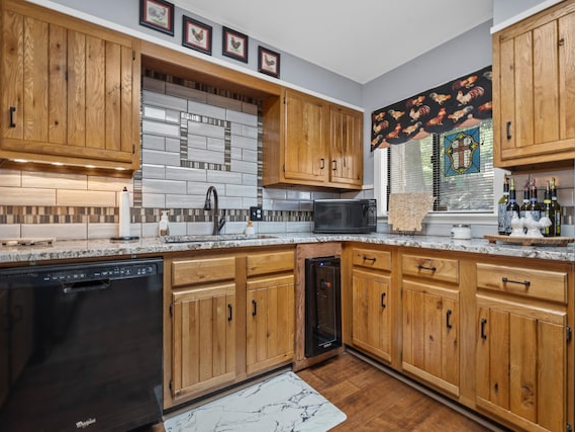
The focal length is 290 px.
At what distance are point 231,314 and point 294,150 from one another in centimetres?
145

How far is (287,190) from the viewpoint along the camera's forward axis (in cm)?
281

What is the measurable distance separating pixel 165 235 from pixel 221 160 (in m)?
0.78

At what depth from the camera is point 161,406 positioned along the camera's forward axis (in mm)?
1503

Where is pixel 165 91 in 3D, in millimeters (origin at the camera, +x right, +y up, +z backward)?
(-925, 936, -2113)

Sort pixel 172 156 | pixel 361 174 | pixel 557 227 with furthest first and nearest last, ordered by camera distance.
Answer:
pixel 361 174, pixel 172 156, pixel 557 227

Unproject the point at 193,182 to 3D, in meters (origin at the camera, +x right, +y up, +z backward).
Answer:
(-0.75, 0.27, -2.24)

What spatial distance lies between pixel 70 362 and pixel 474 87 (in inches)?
121

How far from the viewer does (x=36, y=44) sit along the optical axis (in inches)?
57.6

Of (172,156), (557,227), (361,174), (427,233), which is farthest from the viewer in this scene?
(361,174)

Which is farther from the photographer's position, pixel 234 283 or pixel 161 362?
pixel 234 283

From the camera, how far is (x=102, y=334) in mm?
1342

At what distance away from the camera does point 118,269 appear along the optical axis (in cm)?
138

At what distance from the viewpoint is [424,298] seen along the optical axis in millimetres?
1869

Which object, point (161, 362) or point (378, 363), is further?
point (378, 363)

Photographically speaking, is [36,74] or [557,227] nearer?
[36,74]

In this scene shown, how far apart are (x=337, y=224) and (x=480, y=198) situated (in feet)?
3.71

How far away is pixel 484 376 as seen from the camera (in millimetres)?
1581

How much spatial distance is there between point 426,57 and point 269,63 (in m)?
1.41

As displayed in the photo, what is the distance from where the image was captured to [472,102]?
2.23 meters

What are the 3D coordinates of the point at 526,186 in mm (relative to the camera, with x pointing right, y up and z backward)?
(1512, 186, -1870)

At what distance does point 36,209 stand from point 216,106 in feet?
4.77

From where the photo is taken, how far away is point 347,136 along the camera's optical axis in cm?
291
